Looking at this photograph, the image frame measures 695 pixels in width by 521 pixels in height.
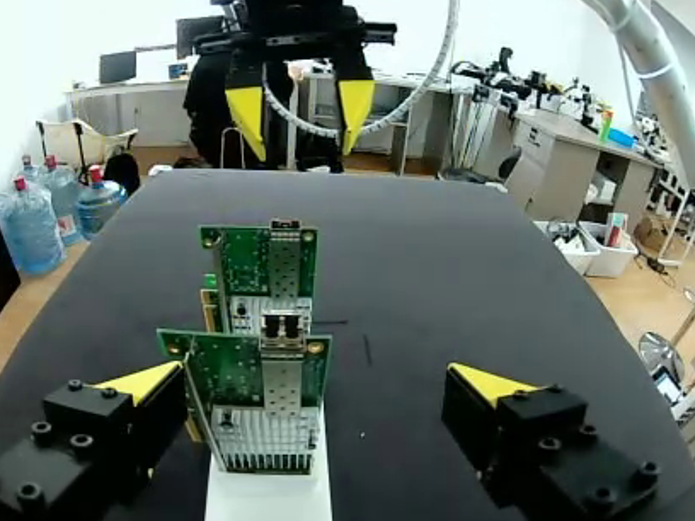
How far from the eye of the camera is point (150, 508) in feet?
0.551

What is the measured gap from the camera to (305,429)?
15.7 centimetres

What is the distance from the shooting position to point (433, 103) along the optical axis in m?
2.657

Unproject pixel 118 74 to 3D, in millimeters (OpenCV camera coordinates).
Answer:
(-1626, -1333, 1929)

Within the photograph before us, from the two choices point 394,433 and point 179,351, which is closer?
point 179,351

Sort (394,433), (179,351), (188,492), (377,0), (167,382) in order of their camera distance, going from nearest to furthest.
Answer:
(167,382) < (179,351) < (188,492) < (394,433) < (377,0)

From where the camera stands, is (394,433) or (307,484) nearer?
(307,484)

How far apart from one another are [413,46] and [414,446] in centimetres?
292.8

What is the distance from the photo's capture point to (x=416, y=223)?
52.3 centimetres

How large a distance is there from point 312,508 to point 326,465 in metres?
0.035

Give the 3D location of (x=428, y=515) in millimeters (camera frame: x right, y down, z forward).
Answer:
(59, 174, 196)

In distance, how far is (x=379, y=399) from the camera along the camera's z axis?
0.906 ft

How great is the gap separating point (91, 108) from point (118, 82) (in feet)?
1.717

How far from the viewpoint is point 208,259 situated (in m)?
0.401

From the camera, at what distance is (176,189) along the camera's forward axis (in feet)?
1.766

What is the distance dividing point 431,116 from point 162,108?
2306mm

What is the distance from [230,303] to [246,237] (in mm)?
46

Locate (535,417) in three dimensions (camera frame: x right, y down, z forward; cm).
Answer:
(4.3, 3.6, 6.8)

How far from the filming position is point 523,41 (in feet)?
7.780

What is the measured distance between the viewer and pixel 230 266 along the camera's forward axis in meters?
0.194

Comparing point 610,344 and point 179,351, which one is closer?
point 179,351

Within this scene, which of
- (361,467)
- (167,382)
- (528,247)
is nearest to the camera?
(167,382)

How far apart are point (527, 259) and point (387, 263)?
21.6 centimetres
